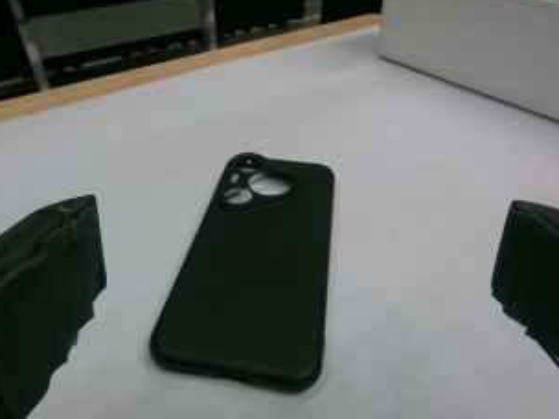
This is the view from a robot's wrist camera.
Is the black phone case small enough across to fit a 3 cm opening? Answer yes or no. Answer: no
